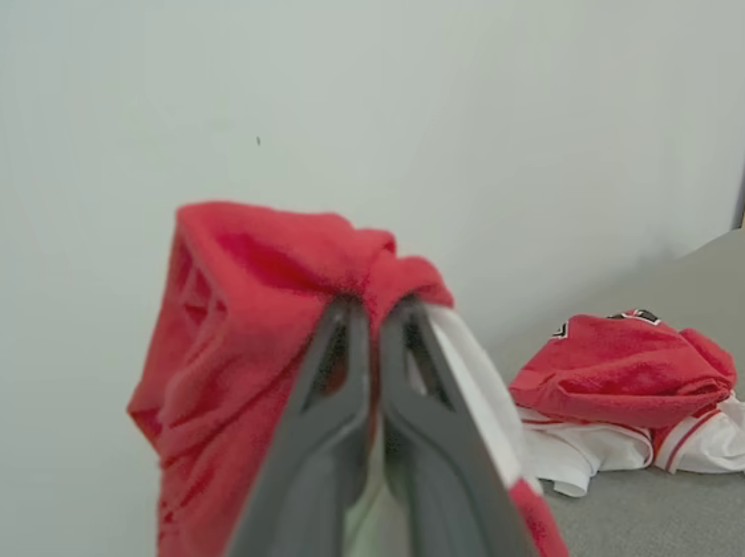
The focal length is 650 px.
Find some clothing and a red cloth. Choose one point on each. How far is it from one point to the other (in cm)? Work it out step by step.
Clothing: pixel (264, 263), depth ≈ 10.3 cm
Red cloth: pixel (630, 373), depth ≈ 51.3 cm
Offset in the image plane ≈ 25.0 cm
Depth offset = 51.3 - 10.3 = 41.0 cm
Total distance = √(offset in the image plane² + depth offset²) = √(25.0² + 41.0²) = 48.0 cm
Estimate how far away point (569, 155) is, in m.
0.97
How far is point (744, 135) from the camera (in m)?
1.54
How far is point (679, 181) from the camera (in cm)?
130.3
